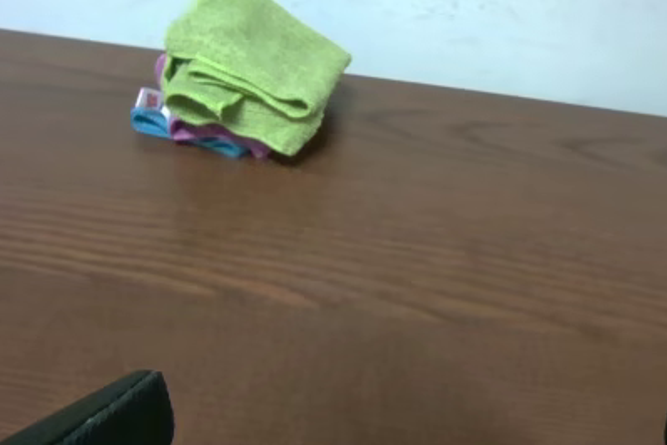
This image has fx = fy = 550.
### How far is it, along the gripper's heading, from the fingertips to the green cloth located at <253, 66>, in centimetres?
35 cm

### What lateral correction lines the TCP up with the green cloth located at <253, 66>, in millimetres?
left 123 mm

